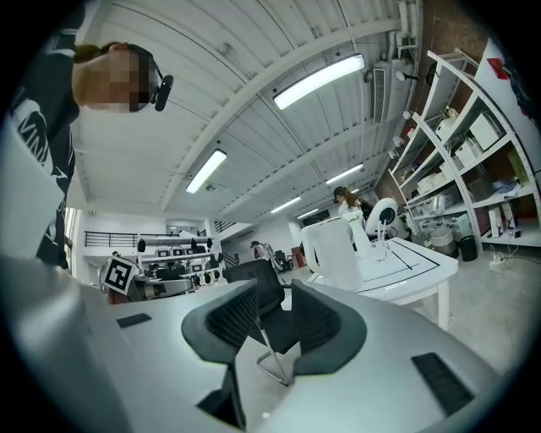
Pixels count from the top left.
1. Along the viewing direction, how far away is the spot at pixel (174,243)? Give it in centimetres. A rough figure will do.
275 centimetres
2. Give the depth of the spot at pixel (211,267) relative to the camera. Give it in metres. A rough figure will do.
3.10 metres
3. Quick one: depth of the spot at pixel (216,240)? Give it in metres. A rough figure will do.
3.57 metres
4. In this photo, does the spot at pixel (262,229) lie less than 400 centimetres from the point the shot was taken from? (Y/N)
N
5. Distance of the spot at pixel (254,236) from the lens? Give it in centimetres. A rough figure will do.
565 centimetres
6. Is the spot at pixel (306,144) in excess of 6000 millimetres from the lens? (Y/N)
N
